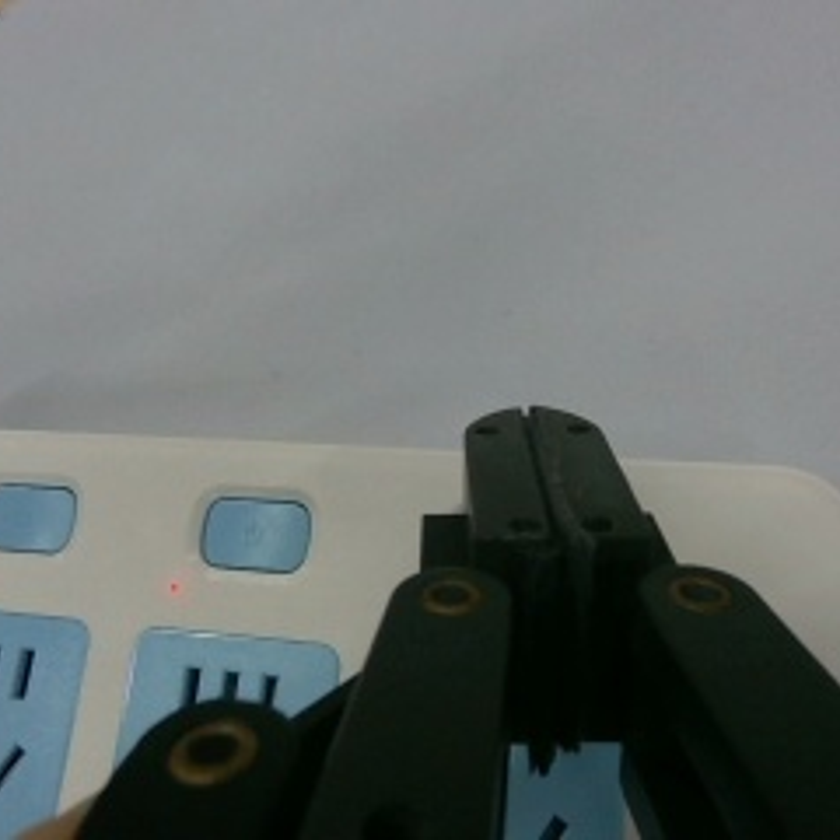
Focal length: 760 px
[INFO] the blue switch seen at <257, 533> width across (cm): 1
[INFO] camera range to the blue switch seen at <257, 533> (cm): 12
